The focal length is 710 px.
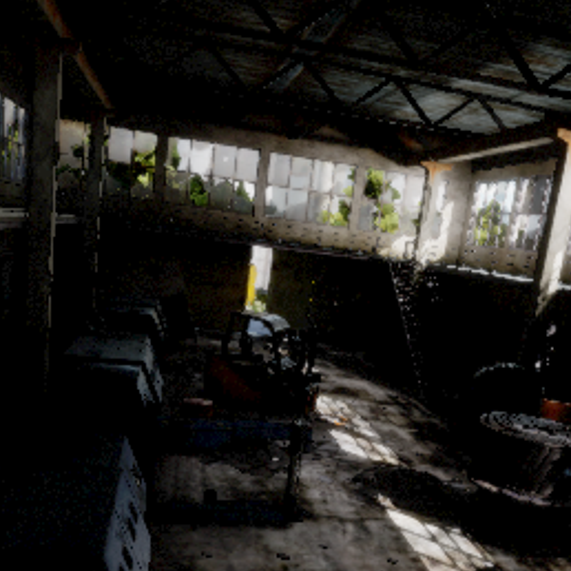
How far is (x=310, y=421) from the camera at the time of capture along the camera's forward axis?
17.3m

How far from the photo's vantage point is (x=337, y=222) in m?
55.3

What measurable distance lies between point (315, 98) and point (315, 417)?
50.8ft

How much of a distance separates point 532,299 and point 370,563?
10.8 metres

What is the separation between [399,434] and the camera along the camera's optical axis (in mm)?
17189

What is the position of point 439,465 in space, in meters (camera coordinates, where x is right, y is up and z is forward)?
(3.37, -3.96, 14.93)

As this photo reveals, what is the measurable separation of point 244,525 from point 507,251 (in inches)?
765

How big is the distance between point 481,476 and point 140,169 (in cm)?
2526

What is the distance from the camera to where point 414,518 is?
1170 cm

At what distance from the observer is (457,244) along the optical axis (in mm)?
31806

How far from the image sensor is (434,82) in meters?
23.3

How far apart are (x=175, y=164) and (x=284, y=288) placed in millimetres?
24218

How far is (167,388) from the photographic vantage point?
19.1m

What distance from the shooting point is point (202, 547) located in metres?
9.68

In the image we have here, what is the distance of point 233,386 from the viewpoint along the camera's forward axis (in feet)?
59.4

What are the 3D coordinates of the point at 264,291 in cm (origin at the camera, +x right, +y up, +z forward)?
(-146, -66, 5242)

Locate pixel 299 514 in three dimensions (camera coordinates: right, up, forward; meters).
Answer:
(0.23, -3.60, 10.66)
